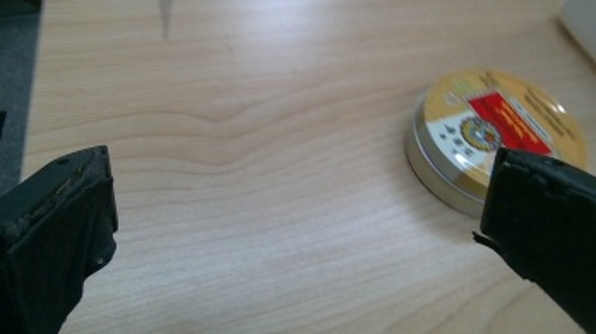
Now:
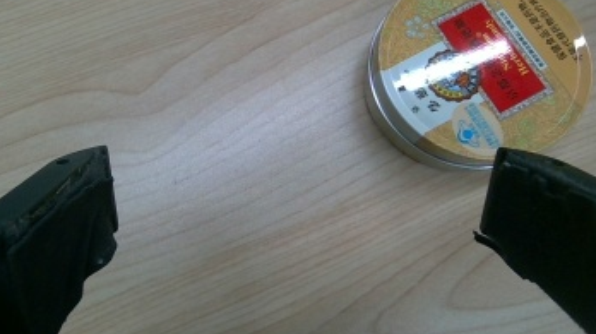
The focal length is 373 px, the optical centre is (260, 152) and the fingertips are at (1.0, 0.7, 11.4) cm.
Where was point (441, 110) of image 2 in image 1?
[475, 156]
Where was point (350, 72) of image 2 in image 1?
[394, 134]
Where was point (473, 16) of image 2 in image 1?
[493, 99]
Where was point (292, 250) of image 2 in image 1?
[343, 265]
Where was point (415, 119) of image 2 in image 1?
[455, 158]
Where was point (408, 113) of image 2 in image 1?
[449, 154]
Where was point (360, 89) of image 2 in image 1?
[402, 147]
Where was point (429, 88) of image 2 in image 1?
[464, 139]
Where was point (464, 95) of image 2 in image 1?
[491, 148]
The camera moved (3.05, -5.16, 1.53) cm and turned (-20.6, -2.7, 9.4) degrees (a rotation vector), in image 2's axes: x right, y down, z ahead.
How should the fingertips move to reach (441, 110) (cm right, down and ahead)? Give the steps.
Same point in image 1: (475, 156)
Lens distortion: small
With the camera's turn undone = (475, 156) rotated by (20.6, 2.7, -9.4) degrees = (504, -28)
Parallax in y = -28 − 110 = -138 px
Pixels from centre = -28 − 152 = -180 px
Depth = (focal length × move down − pixels from centre × move ahead) / parallax = (373 × (-5.16) − (-180) × 1.53) / (-138) = (-1924.68 − (-275.4)) / (-138) = -1649.28 / (-138) = 12.0 cm
Right of the camera = (x − centre x) × depth / focal length = (441 − 260) × 12.0 / 373 = 5.8 cm
Down from the camera = (y − centre y) × depth / focal length = (110 − 152) × 12.0 / 373 = -1.4 cm
Offset = (right, down, depth) − fingertips = (5.8, -1.4, 12.0) − (1.0, 0.7, 11.4) = (4.8, -2.1, 0.6) cm
Between the fingers? no
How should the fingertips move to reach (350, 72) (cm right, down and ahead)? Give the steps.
Same point in image 1: (394, 134)
Lens distortion: small
With the camera's turn undone = (394, 134) rotated by (20.6, 2.7, -9.4) degrees = (412, -37)
Parallax in y = -37 − 72 = -109 px
Pixels from centre = -37 − 152 = -189 px
Depth = (focal length × move down − pixels from centre × move ahead) / parallax = (373 × (-5.16) − (-189) × 1.53) / (-109) = (-1924.68 − (-289.17)) / (-109) = -1635.51 / (-109) = 15.0 cm
Right of the camera = (x − centre x) × depth / focal length = (350 − 260) × 15.0 / 373 = 3.6 cm
Down from the camera = (y − centre y) × depth / focal length = (72 − 152) × 15.0 / 373 = -3.2 cm
Offset = (right, down, depth) − fingertips = (3.6, -3.2, 15.0) − (1.0, 0.7, 11.4) = (2.6, -3.9, 3.6) cm
Between the fingers? no
